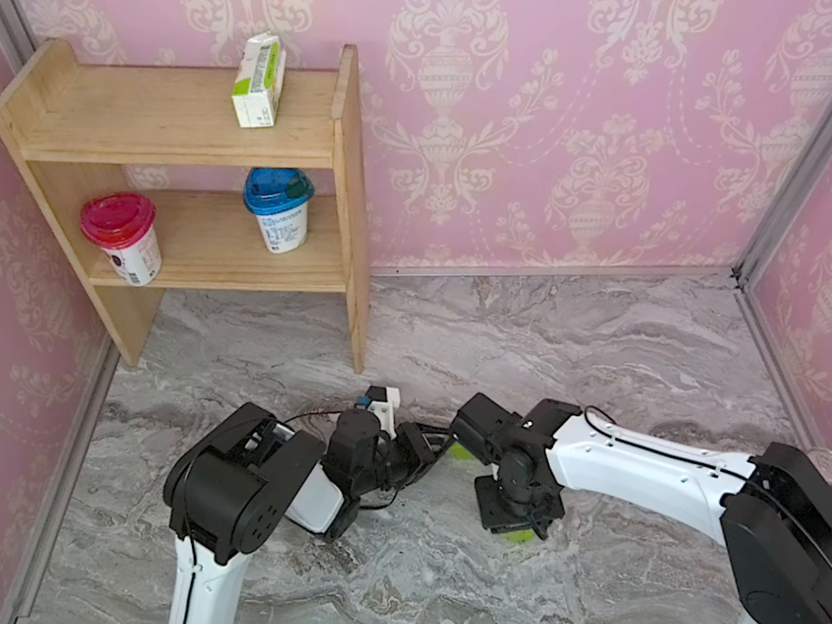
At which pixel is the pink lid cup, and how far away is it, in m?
(122, 223), 0.842 m
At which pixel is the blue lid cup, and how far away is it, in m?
(278, 196), 0.889 m
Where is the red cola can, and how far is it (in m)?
(831, 468), 0.845 m
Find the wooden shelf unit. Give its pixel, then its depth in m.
(148, 180), 1.106 m
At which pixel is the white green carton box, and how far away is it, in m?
(255, 89), 0.765 m
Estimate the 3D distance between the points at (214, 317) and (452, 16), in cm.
64.0
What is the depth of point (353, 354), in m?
1.041
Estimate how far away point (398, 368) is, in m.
1.090
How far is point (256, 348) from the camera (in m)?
1.126
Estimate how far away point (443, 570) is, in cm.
87.8
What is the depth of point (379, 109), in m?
0.998
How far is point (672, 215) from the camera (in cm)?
116.7
